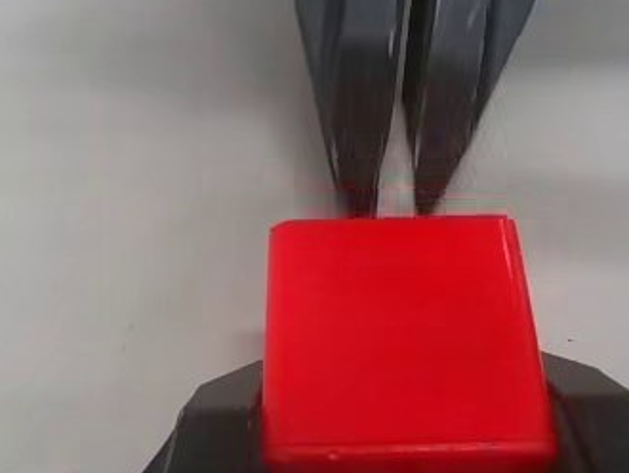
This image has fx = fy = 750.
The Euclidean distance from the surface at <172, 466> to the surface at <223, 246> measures 5.3 centimetres.
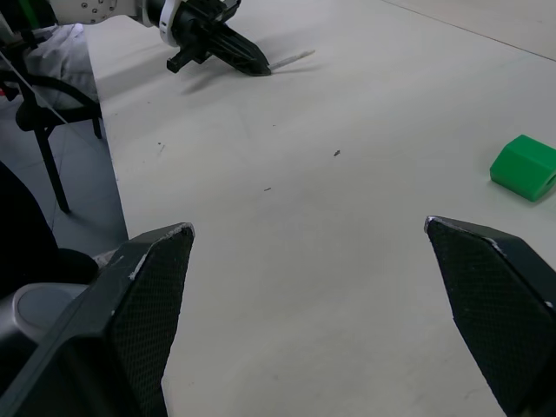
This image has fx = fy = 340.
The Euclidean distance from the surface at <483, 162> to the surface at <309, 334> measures 16.6 centimetres.
